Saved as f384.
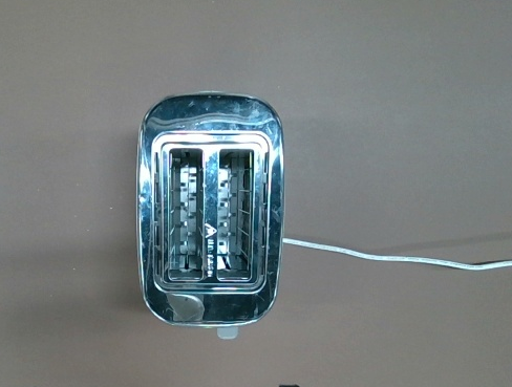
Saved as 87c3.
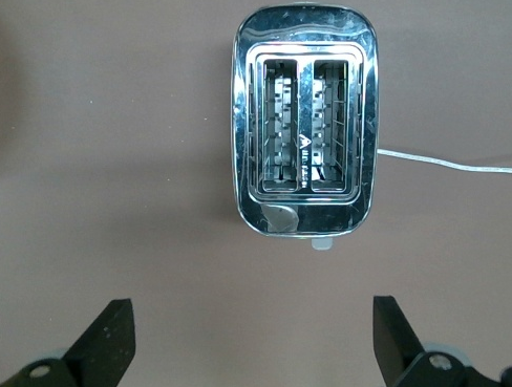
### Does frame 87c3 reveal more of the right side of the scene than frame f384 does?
No

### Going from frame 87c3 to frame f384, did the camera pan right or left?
Right

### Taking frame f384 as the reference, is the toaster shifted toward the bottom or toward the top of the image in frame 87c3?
Toward the top

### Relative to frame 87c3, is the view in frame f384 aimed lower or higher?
Higher

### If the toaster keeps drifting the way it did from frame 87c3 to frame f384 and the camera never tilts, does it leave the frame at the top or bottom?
Bottom

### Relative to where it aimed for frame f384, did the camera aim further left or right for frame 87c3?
Left

